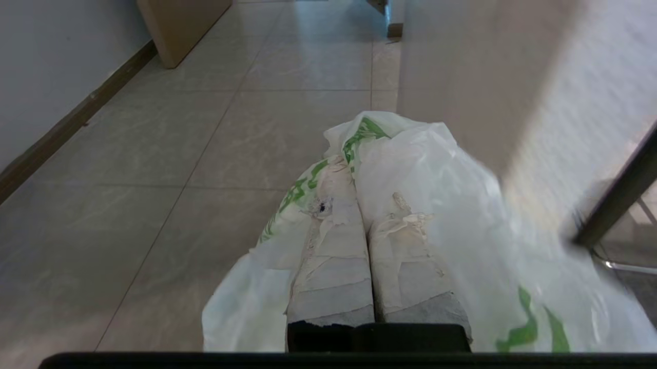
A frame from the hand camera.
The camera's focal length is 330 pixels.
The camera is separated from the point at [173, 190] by 1103 millimetres.
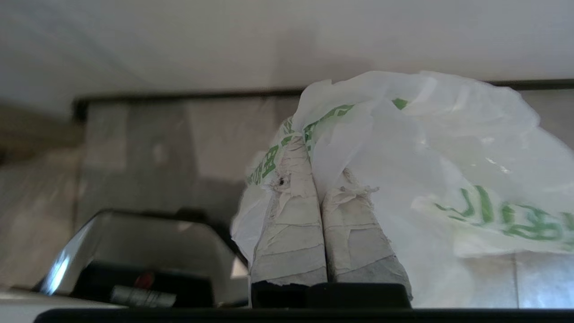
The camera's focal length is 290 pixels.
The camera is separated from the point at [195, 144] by 847 millimetres.
